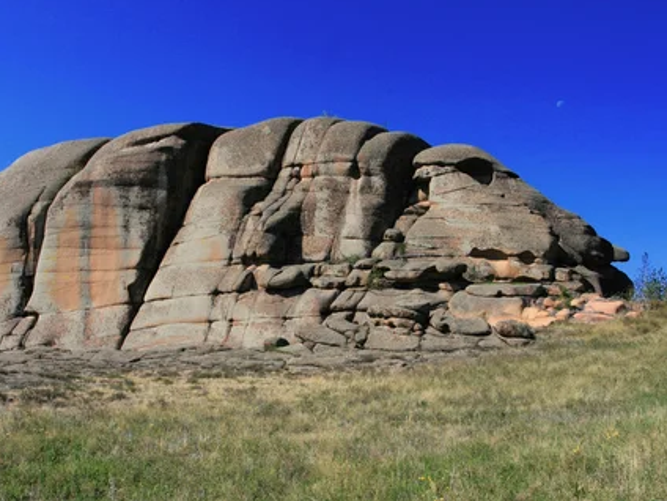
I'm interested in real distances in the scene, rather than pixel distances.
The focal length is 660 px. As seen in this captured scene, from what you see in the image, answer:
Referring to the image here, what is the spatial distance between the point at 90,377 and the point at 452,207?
19.9m

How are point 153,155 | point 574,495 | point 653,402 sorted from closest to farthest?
point 574,495
point 653,402
point 153,155

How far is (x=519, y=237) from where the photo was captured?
3249 cm

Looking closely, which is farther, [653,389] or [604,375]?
[604,375]

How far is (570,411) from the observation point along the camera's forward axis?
526 inches

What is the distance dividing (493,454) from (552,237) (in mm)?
24961

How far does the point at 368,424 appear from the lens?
42.4 ft

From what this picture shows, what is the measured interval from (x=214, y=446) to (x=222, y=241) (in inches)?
1014

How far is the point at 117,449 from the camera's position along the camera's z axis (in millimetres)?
10327

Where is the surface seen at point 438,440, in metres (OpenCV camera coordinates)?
(1.71, 3.11, 10.90)

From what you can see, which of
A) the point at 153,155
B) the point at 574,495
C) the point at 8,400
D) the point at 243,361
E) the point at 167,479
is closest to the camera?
the point at 574,495

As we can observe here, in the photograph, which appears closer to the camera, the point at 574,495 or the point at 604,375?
the point at 574,495

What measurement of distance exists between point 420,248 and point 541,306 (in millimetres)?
6998

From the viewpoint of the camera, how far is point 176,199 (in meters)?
38.7

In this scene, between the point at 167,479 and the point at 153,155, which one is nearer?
the point at 167,479

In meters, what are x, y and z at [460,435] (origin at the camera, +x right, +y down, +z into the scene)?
(2.18, 3.18, 11.44)

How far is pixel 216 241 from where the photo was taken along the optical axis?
3606 cm

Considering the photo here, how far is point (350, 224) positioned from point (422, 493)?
2861cm

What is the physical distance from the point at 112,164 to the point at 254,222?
9553 mm

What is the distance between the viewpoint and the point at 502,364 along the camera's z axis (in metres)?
21.7

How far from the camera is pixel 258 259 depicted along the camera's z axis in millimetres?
34559

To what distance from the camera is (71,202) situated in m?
38.5

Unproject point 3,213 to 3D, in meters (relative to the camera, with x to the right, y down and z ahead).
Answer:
(-19.81, -2.22, 39.68)
